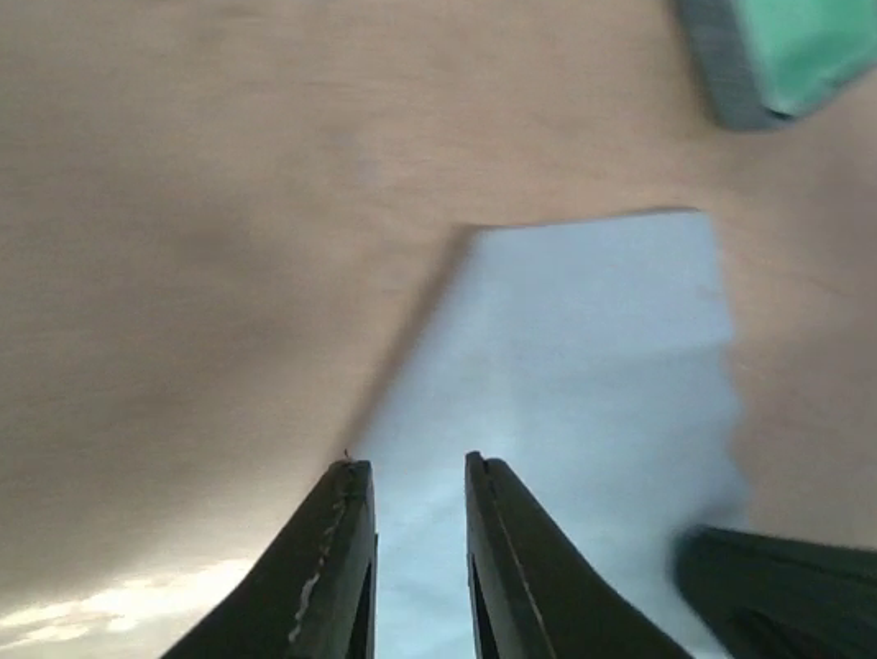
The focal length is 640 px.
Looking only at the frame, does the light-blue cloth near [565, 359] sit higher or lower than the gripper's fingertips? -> higher
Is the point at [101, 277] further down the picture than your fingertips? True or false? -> false
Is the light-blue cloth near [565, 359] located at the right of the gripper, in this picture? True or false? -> true
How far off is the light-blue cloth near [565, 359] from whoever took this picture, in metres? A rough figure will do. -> 0.16 meters
